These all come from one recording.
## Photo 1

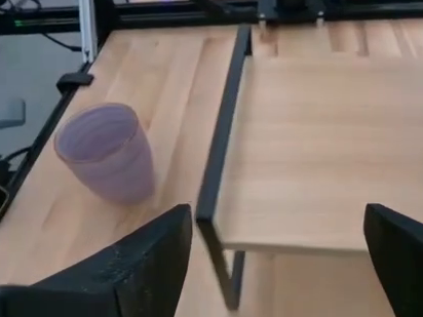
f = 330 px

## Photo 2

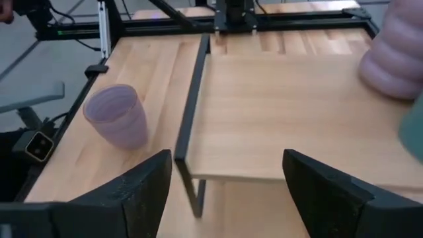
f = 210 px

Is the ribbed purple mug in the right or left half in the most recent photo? left
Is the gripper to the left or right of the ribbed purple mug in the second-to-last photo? right
